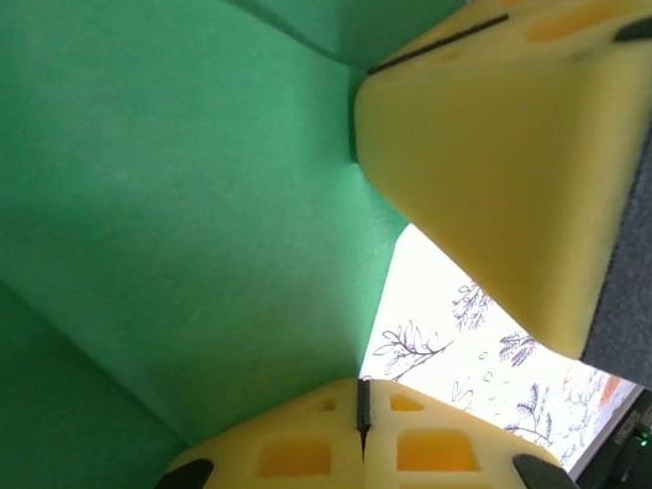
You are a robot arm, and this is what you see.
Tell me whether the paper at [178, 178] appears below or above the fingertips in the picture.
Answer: above
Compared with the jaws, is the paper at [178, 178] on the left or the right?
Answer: left
